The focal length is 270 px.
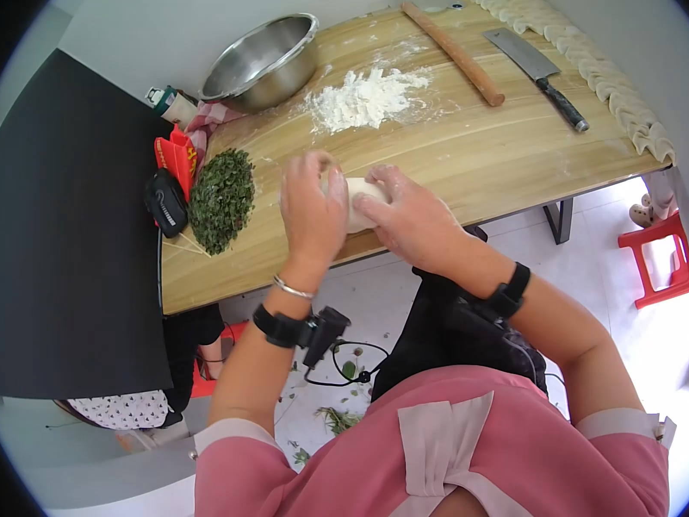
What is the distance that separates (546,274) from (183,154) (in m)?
1.166

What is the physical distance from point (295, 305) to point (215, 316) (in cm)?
88.5

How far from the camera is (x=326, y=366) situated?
1069 millimetres

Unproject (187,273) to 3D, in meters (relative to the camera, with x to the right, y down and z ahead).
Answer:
(-0.330, 0.030, 0.485)

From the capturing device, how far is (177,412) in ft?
2.354

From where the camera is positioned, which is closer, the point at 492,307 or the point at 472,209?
the point at 492,307

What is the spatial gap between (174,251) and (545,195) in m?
0.708

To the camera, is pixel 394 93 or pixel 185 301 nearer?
pixel 394 93

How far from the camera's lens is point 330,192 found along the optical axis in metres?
0.271

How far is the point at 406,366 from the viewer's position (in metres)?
0.475

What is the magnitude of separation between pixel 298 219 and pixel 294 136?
24.7cm

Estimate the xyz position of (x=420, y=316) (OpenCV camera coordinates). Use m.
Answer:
(0.149, 0.114, 0.499)

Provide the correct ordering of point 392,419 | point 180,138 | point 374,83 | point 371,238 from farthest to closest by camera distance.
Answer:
1. point 180,138
2. point 374,83
3. point 371,238
4. point 392,419

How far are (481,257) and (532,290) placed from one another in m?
0.069

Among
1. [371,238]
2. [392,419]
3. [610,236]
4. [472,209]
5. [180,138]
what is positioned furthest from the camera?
[610,236]

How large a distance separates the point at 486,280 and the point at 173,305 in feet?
1.942

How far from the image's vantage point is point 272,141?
1.514 feet

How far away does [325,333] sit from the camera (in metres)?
0.299

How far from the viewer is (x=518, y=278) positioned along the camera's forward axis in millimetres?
242

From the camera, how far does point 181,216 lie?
0.494 m

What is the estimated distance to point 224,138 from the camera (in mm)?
528

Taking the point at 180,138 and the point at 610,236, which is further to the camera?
the point at 610,236

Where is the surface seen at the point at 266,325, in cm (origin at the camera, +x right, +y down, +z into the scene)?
(-8.6, 7.2, 27.5)
